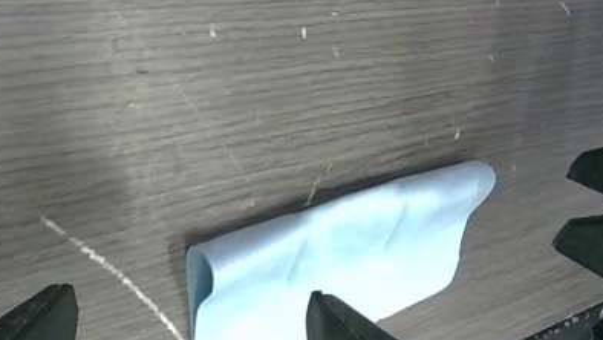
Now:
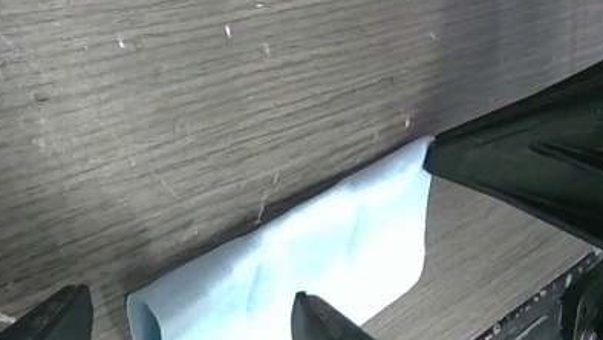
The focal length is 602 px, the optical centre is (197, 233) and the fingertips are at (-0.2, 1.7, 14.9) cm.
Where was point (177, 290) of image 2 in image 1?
[230, 251]
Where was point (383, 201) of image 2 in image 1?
[427, 206]
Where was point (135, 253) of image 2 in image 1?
[199, 213]
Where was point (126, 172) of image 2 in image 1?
[201, 142]
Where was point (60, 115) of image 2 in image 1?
[155, 87]
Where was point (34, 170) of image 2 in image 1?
[128, 129]
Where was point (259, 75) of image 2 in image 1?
[326, 74]
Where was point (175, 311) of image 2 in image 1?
[225, 269]
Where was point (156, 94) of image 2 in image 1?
[236, 79]
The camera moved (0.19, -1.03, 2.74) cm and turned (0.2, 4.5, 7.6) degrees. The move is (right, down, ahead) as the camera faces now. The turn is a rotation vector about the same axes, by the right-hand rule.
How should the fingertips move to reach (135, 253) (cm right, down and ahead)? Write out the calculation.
Same point in image 1: (199, 213)
Lens distortion: small
With the camera's turn undone = (199, 213) rotated by (-0.2, -4.5, -7.6) degrees = (149, 218)
Shift in y = 218 - 253 = -35 px
Pixels from centre = 218 - 233 = -15 px
Depth = (focal length · move down - pixels from centre · move ahead) / shift = (602 · (-1.03) - (-15) · 2.74) / (-35) = (-620.06 - (-41.1)) / (-35) = -578.96 / (-35) = 16.5 cm
Right of the camera = (x - centre x) · depth / focal length = (135 - 197) · 16.5 / 602 = -1.7 cm
Down from the camera = (y - centre y) · depth / focal length = (253 - 233) · 16.5 / 602 = 0.5 cm
Offset = (right, down, depth) - fingertips = (-1.7, 0.5, 16.5) - (-0.2, 1.7, 14.9) = (-1.5, -1.2, 1.6) cm
Between the fingers? no
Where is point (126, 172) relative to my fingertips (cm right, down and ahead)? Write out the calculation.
Same point in image 1: (201, 142)
Lens distortion: small
With the camera's turn undone = (201, 142) rotated by (-0.2, -4.5, -7.6) degrees = (142, 147)
Shift in y = 147 - 172 = -25 px
Pixels from centre = 147 - 233 = -86 px
Depth = (focal length · move down - pixels from centre · move ahead) / shift = (602 · (-1.03) - (-86) · 2.74) / (-25) = (-620.06 - (-235.64)) / (-25) = -384.42 / (-25) = 15.4 cm
Right of the camera = (x - centre x) · depth / focal length = (126 - 197) · 15.4 / 602 = -1.8 cm
Down from the camera = (y - centre y) · depth / focal length = (172 - 233) · 15.4 / 602 = -1.6 cm
Offset = (right, down, depth) - fingertips = (-1.8, -1.6, 15.4) - (-0.2, 1.7, 14.9) = (-1.6, -3.3, 0.5) cm
Between the fingers? no
